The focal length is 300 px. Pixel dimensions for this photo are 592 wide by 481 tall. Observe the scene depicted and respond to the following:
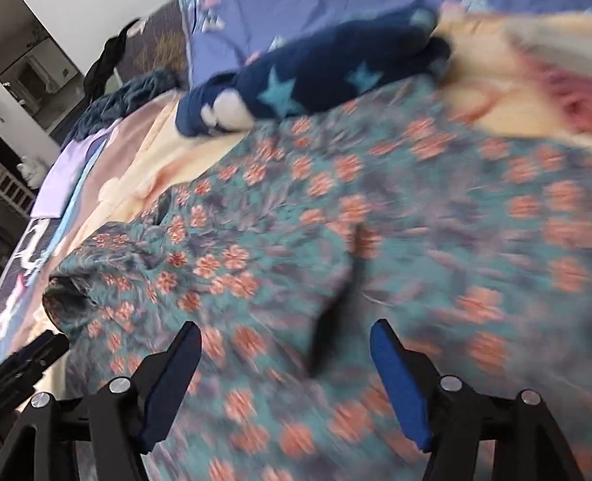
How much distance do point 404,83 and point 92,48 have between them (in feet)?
6.043

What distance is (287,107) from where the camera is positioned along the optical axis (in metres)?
0.273

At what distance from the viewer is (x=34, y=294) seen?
451mm

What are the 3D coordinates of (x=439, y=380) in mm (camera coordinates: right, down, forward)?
(42, 40, 72)

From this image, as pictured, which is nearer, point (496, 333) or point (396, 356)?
point (396, 356)

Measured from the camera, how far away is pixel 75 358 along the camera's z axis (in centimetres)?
21.5

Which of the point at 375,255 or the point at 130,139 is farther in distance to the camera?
the point at 130,139

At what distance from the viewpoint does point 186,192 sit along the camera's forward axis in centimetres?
27.1

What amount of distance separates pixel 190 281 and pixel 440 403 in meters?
0.190

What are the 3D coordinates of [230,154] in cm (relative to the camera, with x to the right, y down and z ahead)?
(-6.2, -8.3, 27.3)

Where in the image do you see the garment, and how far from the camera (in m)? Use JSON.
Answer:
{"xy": [388, 248], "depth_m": 0.161}

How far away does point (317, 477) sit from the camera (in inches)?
4.08

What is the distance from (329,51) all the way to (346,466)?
0.925 ft

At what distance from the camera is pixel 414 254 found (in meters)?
0.152

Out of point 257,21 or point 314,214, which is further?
point 257,21

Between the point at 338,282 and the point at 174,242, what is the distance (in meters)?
0.155

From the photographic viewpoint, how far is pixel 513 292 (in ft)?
0.373

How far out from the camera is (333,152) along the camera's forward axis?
21.1 cm
